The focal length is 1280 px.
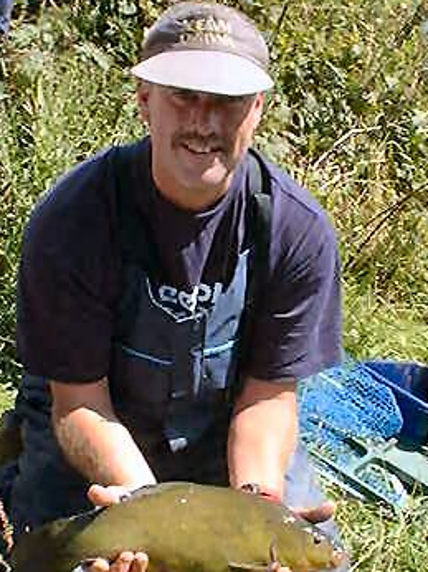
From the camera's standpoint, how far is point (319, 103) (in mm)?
5196

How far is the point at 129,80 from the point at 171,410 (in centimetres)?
220

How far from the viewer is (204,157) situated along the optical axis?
2634 millimetres

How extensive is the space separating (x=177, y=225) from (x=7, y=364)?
1.28 meters

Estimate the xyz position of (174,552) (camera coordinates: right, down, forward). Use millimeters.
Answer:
(-76, 509, 2415)

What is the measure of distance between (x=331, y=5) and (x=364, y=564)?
3063mm

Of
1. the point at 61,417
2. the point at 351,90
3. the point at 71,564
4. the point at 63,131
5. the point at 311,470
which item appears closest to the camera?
the point at 71,564

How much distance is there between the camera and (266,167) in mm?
2862

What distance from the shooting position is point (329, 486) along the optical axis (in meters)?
3.55

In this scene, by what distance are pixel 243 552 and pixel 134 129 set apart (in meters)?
2.39

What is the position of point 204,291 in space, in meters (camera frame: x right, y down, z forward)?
(-0.02, 0.01, 2.84)

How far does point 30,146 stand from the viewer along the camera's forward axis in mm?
4312

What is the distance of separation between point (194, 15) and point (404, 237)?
2.33 meters

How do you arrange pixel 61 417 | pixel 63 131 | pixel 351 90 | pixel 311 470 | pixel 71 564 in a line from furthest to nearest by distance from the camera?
pixel 351 90 > pixel 63 131 > pixel 311 470 > pixel 61 417 > pixel 71 564

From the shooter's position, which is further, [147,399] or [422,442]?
[422,442]

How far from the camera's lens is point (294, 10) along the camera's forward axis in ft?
18.0

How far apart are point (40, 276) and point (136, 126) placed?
1896mm

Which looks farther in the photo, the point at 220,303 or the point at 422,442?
the point at 422,442

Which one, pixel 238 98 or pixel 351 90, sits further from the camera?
pixel 351 90

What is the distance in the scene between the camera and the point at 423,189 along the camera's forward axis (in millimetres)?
5073

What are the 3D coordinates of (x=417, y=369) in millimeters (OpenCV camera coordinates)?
(662, 271, 4148)

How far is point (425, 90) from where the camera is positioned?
5460 mm

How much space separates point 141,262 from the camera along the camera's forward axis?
2821 millimetres
